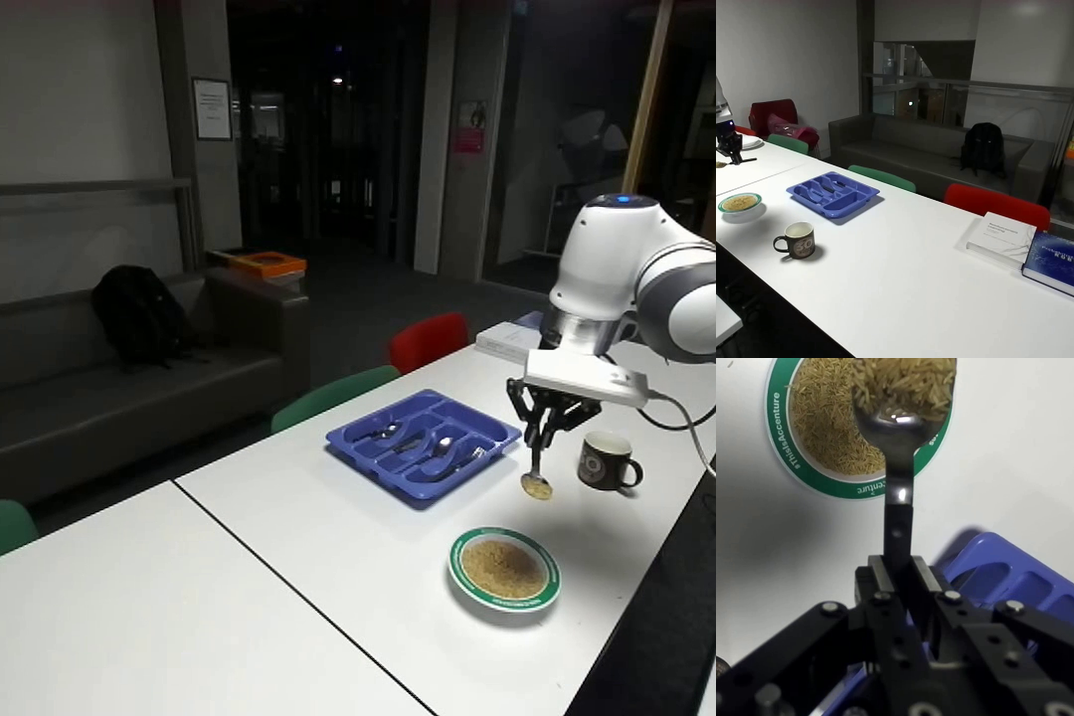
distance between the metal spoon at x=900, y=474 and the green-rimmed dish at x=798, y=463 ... 7.1 inches
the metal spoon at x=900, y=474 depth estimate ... 6.3 inches
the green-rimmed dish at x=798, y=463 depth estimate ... 12.3 inches
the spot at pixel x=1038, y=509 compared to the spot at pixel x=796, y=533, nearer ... The spot at pixel x=796, y=533
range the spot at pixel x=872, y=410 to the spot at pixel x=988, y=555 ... 11.8 inches
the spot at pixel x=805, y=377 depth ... 11.5 inches
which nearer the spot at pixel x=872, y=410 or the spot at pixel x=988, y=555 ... The spot at pixel x=872, y=410
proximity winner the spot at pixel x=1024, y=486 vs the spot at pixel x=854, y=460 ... The spot at pixel x=854, y=460
